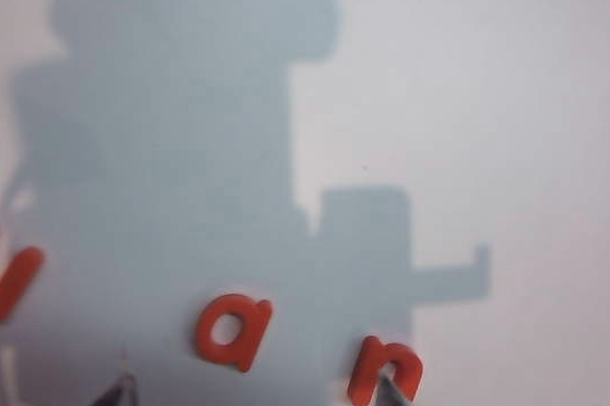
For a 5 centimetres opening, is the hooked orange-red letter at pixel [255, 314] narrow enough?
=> Yes
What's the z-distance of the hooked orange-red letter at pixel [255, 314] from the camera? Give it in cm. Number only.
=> 16.8
